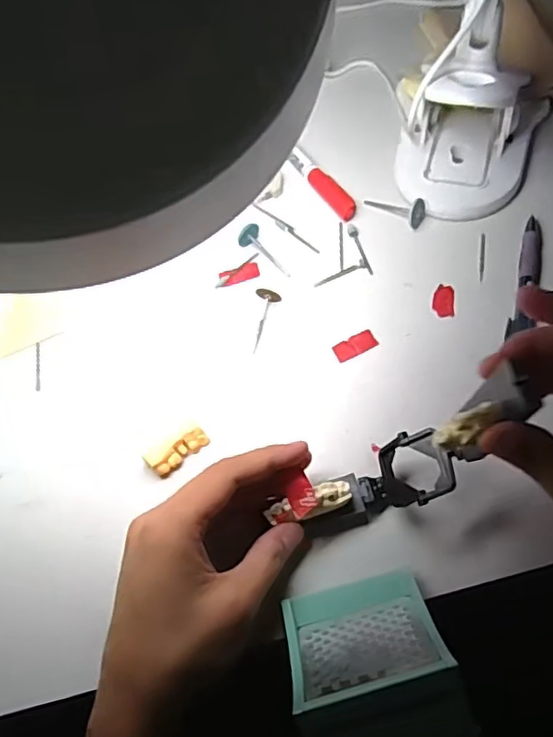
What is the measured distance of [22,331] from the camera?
44.7cm

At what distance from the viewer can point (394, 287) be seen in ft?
1.400

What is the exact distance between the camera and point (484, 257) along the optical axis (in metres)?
0.427

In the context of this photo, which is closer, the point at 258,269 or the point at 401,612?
the point at 401,612

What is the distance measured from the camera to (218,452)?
0.382 metres

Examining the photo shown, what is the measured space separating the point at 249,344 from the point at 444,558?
0.634 ft

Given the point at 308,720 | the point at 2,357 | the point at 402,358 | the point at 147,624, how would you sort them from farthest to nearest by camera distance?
the point at 2,357 → the point at 402,358 → the point at 147,624 → the point at 308,720

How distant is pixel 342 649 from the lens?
273 mm

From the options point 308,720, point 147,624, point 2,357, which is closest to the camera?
point 308,720

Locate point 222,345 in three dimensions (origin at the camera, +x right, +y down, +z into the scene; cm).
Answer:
(-3.6, -1.3, 42.1)

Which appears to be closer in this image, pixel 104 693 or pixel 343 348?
pixel 104 693

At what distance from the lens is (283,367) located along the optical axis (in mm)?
405

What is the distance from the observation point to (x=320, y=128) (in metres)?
0.511

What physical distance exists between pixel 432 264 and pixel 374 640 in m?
0.269

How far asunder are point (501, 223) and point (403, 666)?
325 mm

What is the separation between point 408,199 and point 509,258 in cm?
8.8

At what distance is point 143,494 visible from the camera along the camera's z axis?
0.373 meters

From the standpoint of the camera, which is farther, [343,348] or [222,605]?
[343,348]

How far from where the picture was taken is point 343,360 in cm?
40.2

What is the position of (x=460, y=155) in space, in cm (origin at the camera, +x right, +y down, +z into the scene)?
(14.1, -15.8, 46.7)

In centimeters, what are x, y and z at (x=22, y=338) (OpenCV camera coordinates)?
(-17.5, -1.7, 44.4)

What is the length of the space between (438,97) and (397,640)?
13.62 inches

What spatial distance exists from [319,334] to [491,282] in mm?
126
